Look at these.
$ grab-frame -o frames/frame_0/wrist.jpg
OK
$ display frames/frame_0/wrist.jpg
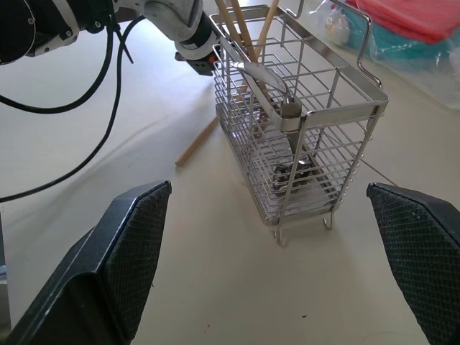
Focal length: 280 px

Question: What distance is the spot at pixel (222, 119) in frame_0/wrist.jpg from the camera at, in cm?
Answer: 38.2 centimetres.

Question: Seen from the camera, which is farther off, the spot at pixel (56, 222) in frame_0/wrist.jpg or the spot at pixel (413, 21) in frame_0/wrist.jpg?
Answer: The spot at pixel (413, 21) in frame_0/wrist.jpg.

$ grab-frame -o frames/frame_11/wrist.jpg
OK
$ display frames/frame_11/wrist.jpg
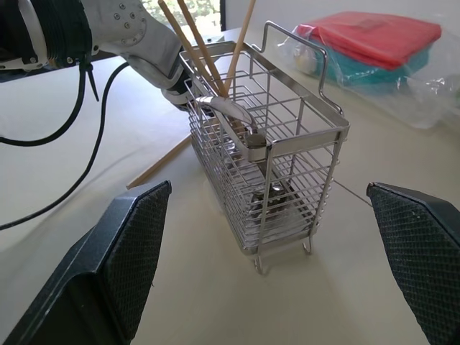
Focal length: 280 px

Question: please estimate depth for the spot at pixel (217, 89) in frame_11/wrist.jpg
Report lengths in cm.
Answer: 27.1 centimetres.

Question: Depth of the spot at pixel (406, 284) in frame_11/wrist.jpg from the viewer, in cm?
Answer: 7.7 centimetres.

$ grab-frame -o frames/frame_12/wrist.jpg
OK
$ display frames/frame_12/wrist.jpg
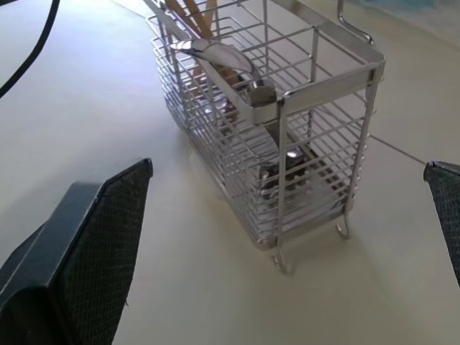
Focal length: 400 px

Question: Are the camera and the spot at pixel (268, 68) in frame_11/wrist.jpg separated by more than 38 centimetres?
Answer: No.

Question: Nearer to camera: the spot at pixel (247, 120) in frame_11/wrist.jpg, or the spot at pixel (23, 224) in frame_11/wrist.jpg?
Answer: The spot at pixel (247, 120) in frame_11/wrist.jpg.

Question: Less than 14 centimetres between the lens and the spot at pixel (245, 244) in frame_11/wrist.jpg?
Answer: No.

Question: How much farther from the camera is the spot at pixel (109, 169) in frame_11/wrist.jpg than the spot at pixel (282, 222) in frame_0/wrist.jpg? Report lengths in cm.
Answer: 13.0 centimetres.

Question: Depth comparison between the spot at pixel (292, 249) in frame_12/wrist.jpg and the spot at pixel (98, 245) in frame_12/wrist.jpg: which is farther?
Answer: The spot at pixel (292, 249) in frame_12/wrist.jpg.

